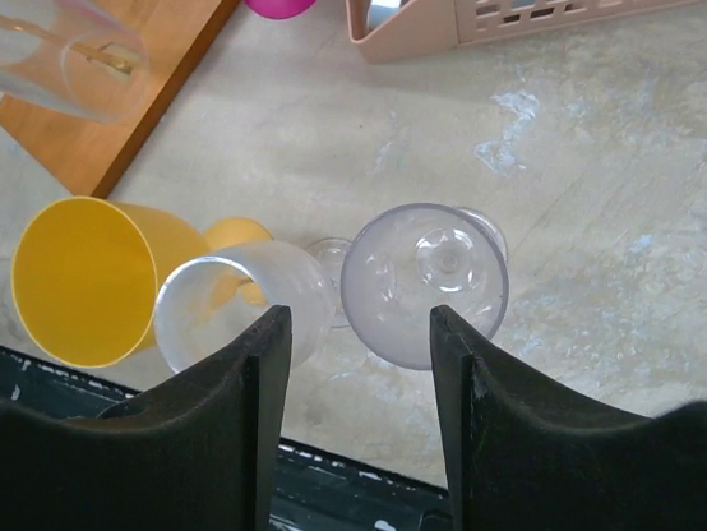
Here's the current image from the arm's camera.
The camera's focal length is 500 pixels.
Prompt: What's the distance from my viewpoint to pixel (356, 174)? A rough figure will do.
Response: Depth: 37 centimetres.

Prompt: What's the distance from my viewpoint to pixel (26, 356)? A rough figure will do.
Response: Depth: 46 centimetres.

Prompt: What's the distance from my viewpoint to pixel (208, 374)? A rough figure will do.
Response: Depth: 9 centimetres.

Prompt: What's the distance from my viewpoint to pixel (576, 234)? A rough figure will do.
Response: Depth: 34 centimetres.

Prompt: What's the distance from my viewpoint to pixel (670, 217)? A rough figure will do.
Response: Depth: 32 centimetres.

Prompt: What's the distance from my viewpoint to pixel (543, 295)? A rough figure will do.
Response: Depth: 35 centimetres.

